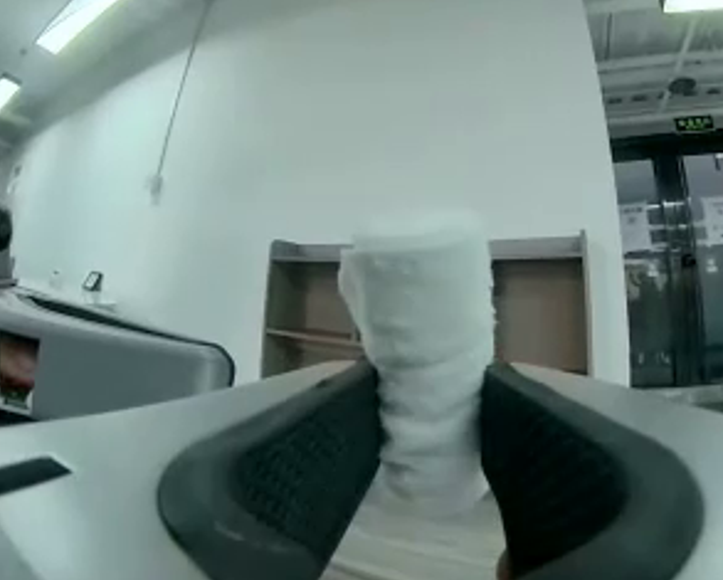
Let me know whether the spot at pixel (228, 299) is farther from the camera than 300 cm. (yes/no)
no
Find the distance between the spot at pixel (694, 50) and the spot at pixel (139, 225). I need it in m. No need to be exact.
The distance is about 3.56 m.
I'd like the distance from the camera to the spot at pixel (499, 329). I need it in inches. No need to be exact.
Looks like 36 in.
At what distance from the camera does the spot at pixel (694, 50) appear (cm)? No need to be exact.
Roughly 152 cm.
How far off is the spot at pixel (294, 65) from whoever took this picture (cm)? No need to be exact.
I'd say 133 cm.
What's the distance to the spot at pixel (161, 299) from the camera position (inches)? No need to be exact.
Around 64 in.
